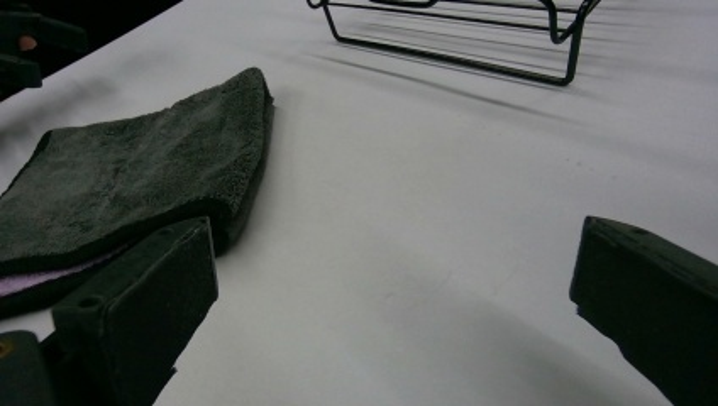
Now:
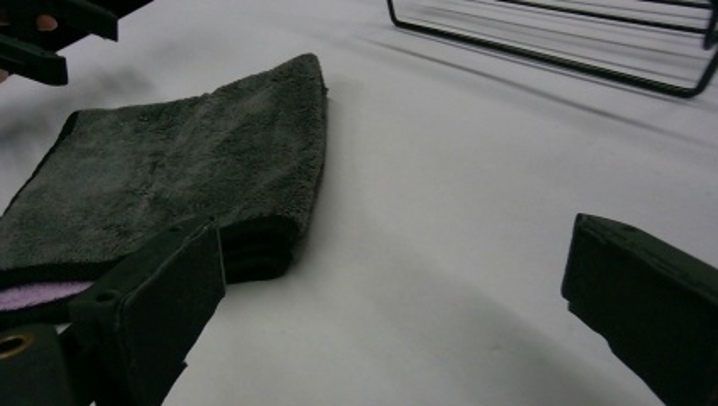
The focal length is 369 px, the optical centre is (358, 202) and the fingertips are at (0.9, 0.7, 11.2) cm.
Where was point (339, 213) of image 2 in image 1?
[274, 200]
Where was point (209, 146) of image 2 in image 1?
[164, 151]
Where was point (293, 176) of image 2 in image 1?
[229, 168]
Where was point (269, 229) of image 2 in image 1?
[202, 208]
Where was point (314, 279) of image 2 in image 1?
[250, 256]
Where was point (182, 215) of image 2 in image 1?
[135, 208]
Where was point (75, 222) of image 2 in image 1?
[43, 223]
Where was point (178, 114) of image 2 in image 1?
[141, 127]
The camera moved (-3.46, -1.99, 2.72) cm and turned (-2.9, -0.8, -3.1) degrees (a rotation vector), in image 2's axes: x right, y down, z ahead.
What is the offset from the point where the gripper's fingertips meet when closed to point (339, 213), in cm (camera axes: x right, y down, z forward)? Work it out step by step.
In image 1: (274, 200)
Lens distortion: small
Without the rotation = (274, 200) rotated by (2.9, 0.8, 3.1) degrees = (280, 177)
Parallax in x = 280 − 339 = -59 px
Pixels from centre = 280 − 358 = -78 px
Depth = (focal length × move right − pixels from centre × move ahead) ÷ parallax = (369 × (-3.46) − (-78) × 2.72) ÷ (-59) = (-1276.74 − (-212.16)) ÷ (-59) = -1064.58 ÷ (-59) = 18.0 cm
Right of the camera = (x − centre x) × depth ÷ focal length = (339 − 358) × 18.0 ÷ 369 = -0.9 cm
Down from the camera = (y − centre y) × depth ÷ focal length = (213 − 202) × 18.0 ÷ 369 = 0.5 cm
From the fingertips = (right, down, depth) − fingertips = (-0.9, 0.5, 18.0) − (0.9, 0.7, 11.2) = (-1.8, -0.2, 6.8) cm
Would the fingertips close on that exact spot? no
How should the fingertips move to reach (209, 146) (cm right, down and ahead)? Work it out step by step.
In image 1: (164, 151)
Lens distortion: small
Without the rotation = (164, 151) rotated by (2.9, 0.8, 3.1) degrees = (172, 122)
Parallax in x = 172 − 209 = -37 px
Pixels from centre = 172 − 358 = -186 px
Depth = (focal length × move right − pixels from centre × move ahead) ÷ parallax = (369 × (-3.46) − (-186) × 2.72) ÷ (-37) = (-1276.74 − (-505.92)) ÷ (-37) = -770.82 ÷ (-37) = 20.8 cm
Right of the camera = (x − centre x) × depth ÷ focal length = (209 − 358) × 20.8 ÷ 369 = -8.4 cm
Down from the camera = (y − centre y) × depth ÷ focal length = (146 − 202) × 20.8 ÷ 369 = -3.2 cm
From the fingertips = (right, down, depth) − fingertips = (-8.4, -3.2, 20.8) − (0.9, 0.7, 11.2) = (-9.3, -3.9, 9.6) cm
Would the fingertips close on that exact spot? no
